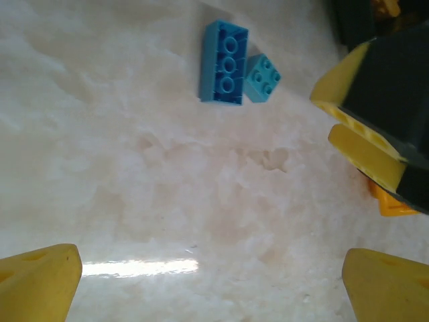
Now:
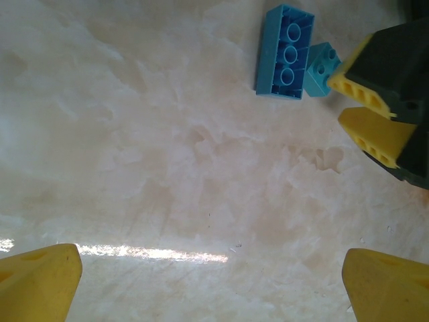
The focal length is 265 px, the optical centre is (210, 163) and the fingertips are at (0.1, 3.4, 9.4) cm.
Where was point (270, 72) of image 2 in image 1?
[210, 81]
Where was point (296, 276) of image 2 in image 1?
[253, 272]
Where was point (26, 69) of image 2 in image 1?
out of view
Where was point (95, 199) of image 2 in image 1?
[43, 209]
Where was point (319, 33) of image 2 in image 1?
[256, 45]
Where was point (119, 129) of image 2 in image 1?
[65, 138]
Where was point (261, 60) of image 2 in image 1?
[203, 70]
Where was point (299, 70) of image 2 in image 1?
[238, 79]
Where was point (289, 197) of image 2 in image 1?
[240, 197]
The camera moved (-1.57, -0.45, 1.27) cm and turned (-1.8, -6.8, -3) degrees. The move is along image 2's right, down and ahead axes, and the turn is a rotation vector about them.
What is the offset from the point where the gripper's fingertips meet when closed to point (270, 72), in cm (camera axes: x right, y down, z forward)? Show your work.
Match in image 1: (210, 81)
Lens distortion: small
Without the rotation = (210, 81) rotated by (1.8, 6.8, 3) degrees = (246, 72)
Disparity in x = 246 − 270 = -24 px
Pixels from centre = 246 − 210 = 36 px
Depth = (focal length × move right − pixels from centre × move ahead) / disparity = (265 × (-1.57) − 36 × 1.27) / (-24) = (-416.05 − 45.72) / (-24) = -461.77 / (-24) = 19.2 cm
Right of the camera = (x − centre x) × depth / focal length = (270 − 210) × 19.2 / 265 = 4.3 cm
Down from the camera = (y − centre y) × depth / focal length = (72 − 163) × 19.2 / 265 = -6.6 cm
From the fingertips = (right, down, depth) − fingertips = (4.3, -6.6, 19.2) − (0.1, 3.4, 9.4) = (4.2, -10.0, 9.8) cm
Would the fingertips close on that exact spot? no
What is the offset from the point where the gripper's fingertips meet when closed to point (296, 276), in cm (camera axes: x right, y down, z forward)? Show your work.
Match in image 1: (253, 272)
Lens distortion: small, but the shift is too small to rely on once the turn is undone
Estimated depth ≈ 28.5 cm
Right of the camera ≈ 9.4 cm
Down from the camera ≈ 12.3 cm
From the fingertips = (right, down, depth) − fingertips = (9.4, 12.3, 28.5) − (0.1, 3.4, 9.4) = (9.3, 8.9, 19.1) cm
Would the fingertips close on that exact spot? no
